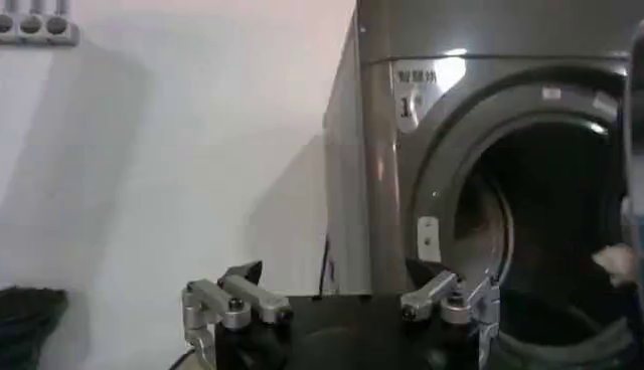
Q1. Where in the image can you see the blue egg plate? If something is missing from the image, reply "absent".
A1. absent

Q2. Give the pixel coordinates of the dryer. If something is missing from the image, reply "absent".
A2. (483, 30)

